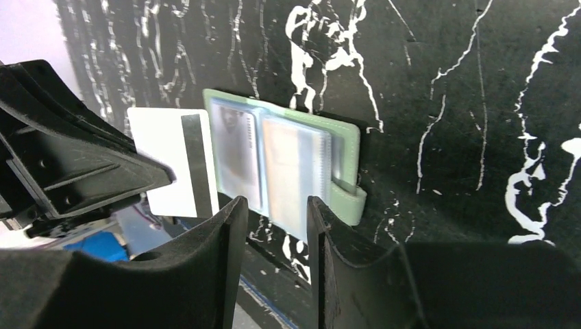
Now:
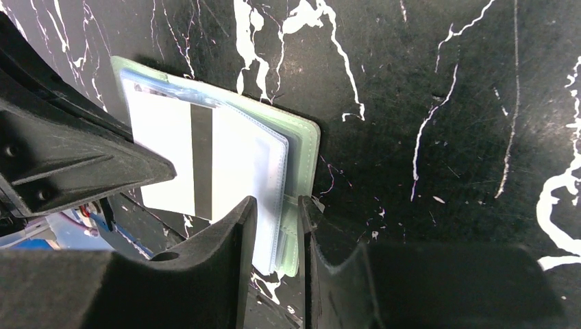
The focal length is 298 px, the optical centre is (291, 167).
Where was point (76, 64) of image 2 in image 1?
[165, 87]
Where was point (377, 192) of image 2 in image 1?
[392, 187]
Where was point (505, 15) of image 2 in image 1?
[473, 63]
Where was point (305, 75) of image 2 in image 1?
[341, 99]
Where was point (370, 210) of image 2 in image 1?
[387, 201]
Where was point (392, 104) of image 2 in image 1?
[402, 121]
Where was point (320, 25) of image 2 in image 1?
[352, 65]
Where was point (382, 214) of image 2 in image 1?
[396, 204]
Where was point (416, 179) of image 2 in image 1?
[420, 176]
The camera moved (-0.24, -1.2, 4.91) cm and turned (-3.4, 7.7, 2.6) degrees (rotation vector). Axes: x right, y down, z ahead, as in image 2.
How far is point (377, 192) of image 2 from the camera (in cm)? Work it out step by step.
Match in image 1: (392, 187)
Lens distortion: small
With the camera's turn undone = (392, 187) rotated by (3.4, -7.7, -2.6) degrees = (349, 165)
Parallax in x = 349 - 377 = -28 px
Pixels from centre = 349 - 291 = 58 px
Depth = (focal length * move right - pixels from centre * move ahead) / parallax = (298 * (-0.24) - 58 * 4.91) / (-28) = (-71.52 - 284.78) / (-28) = -356.3 / (-28) = 12.7 cm
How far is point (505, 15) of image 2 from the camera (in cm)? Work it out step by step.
Match in image 1: (473, 63)
Lens distortion: small
With the camera's turn undone = (473, 63) rotated by (3.4, -7.7, -2.6) degrees = (420, 44)
Parallax in x = 420 - 505 = -85 px
Pixels from centre = 420 - 291 = 129 px
Depth = (focal length * move right - pixels from centre * move ahead) / parallax = (298 * (-0.24) - 129 * 4.91) / (-85) = (-71.52 - 633.39) / (-85) = -704.91 / (-85) = 8.3 cm
